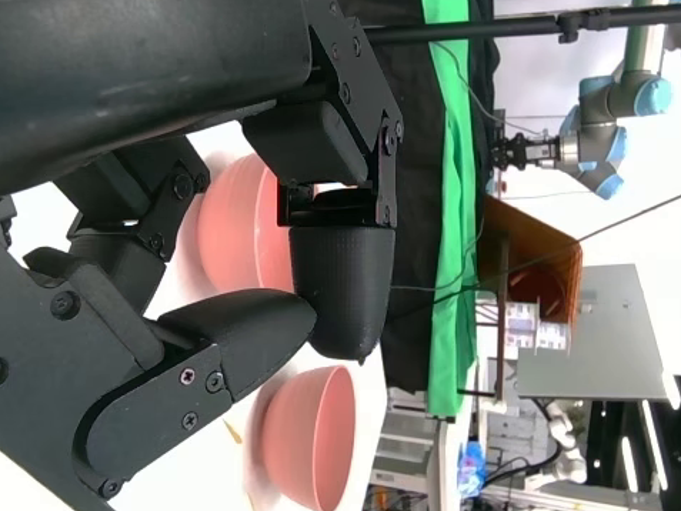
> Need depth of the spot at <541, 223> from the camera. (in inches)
Around 48.6 in
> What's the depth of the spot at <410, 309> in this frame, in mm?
Around 1080 mm
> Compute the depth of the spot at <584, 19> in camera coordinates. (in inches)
Around 29.8 in
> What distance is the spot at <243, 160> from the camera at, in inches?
Around 14.8 in
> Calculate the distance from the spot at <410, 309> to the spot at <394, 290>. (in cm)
Around 4.9 cm
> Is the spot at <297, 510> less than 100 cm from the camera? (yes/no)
Yes
